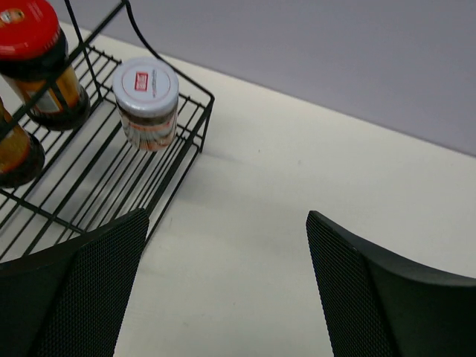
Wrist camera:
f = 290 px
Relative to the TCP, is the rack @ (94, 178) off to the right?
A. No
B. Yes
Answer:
A
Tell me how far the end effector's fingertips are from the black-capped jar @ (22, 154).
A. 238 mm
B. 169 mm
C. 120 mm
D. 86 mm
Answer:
A
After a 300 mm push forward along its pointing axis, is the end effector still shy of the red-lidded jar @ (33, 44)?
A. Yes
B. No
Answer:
B
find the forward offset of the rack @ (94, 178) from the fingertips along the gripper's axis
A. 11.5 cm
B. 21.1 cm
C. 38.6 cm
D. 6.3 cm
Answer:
B
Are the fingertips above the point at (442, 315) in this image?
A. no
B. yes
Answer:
B
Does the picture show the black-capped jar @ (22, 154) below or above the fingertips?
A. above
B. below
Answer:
A
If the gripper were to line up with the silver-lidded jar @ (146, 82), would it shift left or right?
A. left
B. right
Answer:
A
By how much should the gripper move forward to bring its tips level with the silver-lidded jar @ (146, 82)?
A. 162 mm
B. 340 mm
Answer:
A
